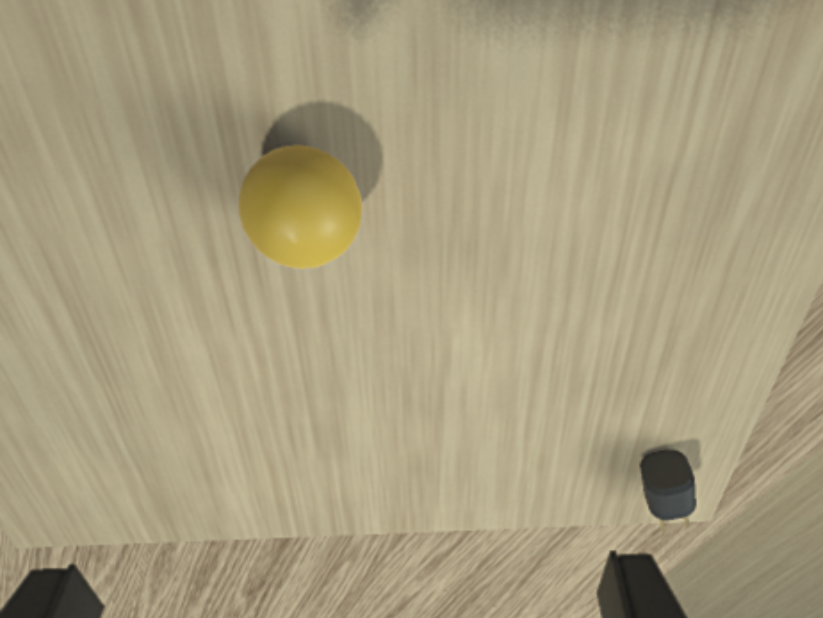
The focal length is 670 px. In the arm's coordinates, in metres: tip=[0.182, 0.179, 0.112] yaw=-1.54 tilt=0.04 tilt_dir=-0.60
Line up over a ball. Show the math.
Ball: pixel (300, 207)
Where the gripper would land: (376, 173)
Offset right in the picture ≈ -0.022 m
Offset up in the picture ≈ 0.008 m, ignoring height (the point only appears below the landing spot because of the viewpoint)
Picture right, in the arm's axes = (cos(yaw), sin(yaw)) = (cos(-1.54), sin(-1.54)) = (0.031, -1.000)
Picture up, in the arm's axes = (-sin(yaw), cos(yaw)) = (1.000, 0.031)
Move = offset right × picture right + offset up × picture up = -0.022 × (0.031, -1.000) + 0.008 × (1.000, 0.031) = (0.007, 0.022) m
New position = tip + move = (0.182, 0.179) + (0.007, 0.022) = (0.189, 0.201) m
Length of the move = √(0.007² + 0.022²) = 0.023 m
Lined up already (within 0.02 m)? 0.023 ≥ 0.02, so no
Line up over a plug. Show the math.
Plug: pixel (668, 487)
Where the gripper would land: (376, 173)
Offset right in the picture ≈ 0.133 m
Offset up in the picture ≈ -0.156 m
Picture right, in the arm's axes = (cos(yaw), sin(yaw)) = (cos(-1.54), sin(-1.54)) = (0.031, -1.000)
Picture up, in the arm's axes = (-sin(yaw), cos(yaw)) = (1.000, 0.031)
Move = offset right × picture right + offset up × picture up = 0.133 × (0.031, -1.000) + (-0.156) × (1.000, 0.031) = (-0.152, -0.138) m
New position = tip + move = (0.182, 0.179) + (-0.152, -0.138) = (0.030, 0.041) m
Length of the move = √((-0.152)² + (-0.138)²) = 0.205 m
Lined up already (within 0.02 m)? 0.205 ≥ 0.02, so no
